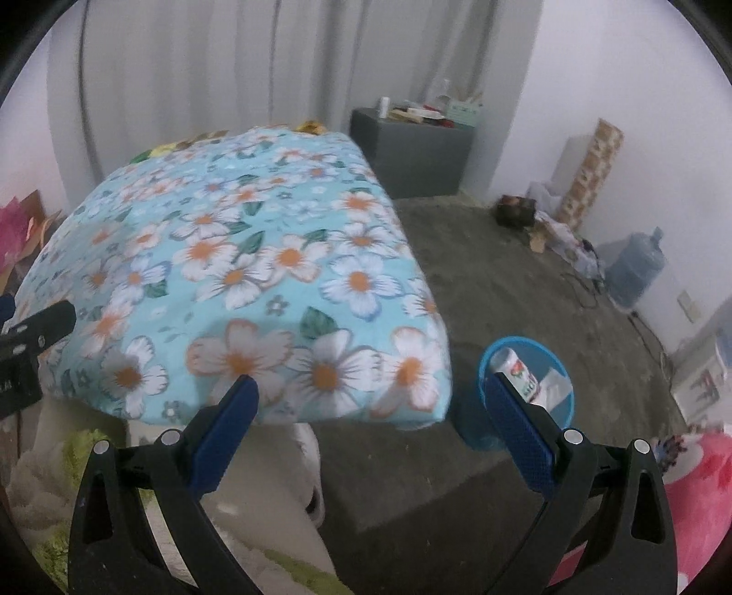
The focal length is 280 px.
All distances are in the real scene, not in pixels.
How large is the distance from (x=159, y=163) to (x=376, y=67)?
3.689 ft

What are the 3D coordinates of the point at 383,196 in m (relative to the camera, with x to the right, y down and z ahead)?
(0.011, -0.133, 0.339)

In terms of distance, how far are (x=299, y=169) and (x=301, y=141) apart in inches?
4.40

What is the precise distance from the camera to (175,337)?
0.17 m

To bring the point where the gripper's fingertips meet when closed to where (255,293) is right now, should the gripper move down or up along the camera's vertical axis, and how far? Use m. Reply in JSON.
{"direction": "up", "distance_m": 0.043}

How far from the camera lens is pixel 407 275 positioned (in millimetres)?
242

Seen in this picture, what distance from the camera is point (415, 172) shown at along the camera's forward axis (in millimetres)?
1213

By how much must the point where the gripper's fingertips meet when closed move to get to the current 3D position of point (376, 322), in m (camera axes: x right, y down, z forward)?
(0.001, -0.022, 0.072)

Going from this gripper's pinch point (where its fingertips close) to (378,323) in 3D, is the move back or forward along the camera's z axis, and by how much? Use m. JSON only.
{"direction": "forward", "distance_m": 0.071}

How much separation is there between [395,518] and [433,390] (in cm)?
47.9

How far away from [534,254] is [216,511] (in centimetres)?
140.5

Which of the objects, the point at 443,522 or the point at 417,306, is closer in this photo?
the point at 417,306

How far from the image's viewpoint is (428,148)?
1.13 m

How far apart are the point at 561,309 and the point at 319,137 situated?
3.402ft

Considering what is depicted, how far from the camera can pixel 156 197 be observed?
11.51 inches

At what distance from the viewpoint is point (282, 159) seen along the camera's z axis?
378 millimetres

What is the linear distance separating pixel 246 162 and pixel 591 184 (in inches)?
61.23

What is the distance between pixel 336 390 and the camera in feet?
0.56

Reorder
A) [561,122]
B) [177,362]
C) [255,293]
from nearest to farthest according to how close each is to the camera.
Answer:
1. [177,362]
2. [255,293]
3. [561,122]

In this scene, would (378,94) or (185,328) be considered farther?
(378,94)

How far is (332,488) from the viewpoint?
496 millimetres

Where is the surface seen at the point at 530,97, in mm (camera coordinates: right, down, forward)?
(762, -996, 943)

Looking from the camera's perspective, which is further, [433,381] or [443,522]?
[443,522]

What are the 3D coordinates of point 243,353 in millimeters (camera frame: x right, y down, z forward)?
(-86, 34, 170)

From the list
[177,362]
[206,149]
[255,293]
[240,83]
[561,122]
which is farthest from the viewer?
[561,122]

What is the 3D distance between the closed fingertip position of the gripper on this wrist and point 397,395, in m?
0.06

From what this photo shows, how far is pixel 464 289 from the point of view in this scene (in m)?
0.94
